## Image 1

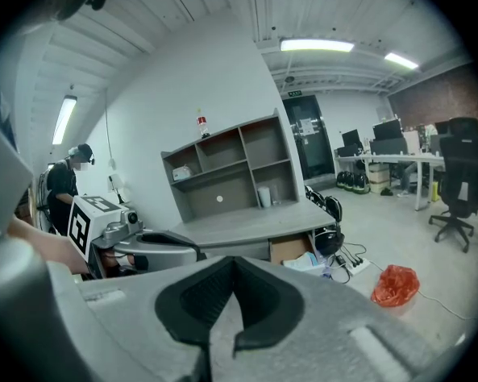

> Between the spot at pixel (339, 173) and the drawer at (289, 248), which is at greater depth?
spot at pixel (339, 173)
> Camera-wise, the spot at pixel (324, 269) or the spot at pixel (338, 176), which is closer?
spot at pixel (324, 269)
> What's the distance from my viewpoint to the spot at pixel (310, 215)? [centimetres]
52.9
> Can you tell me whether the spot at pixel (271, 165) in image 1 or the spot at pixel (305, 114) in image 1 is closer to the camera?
spot at pixel (271, 165) in image 1
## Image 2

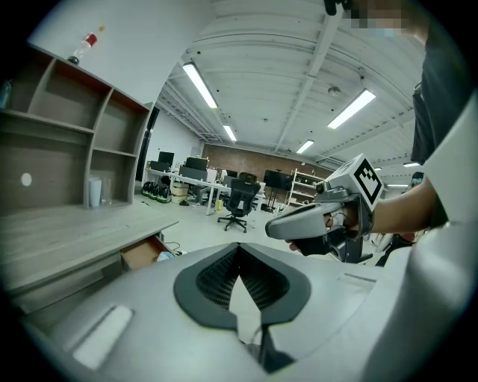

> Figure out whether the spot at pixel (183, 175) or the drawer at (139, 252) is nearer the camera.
drawer at (139, 252)
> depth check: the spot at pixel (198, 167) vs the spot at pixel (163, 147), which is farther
spot at pixel (163, 147)
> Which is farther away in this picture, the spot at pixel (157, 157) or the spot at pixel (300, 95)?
spot at pixel (157, 157)
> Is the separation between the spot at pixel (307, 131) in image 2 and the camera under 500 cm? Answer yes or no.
Yes
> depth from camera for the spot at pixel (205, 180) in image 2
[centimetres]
263.2
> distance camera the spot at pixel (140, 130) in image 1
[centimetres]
95.7
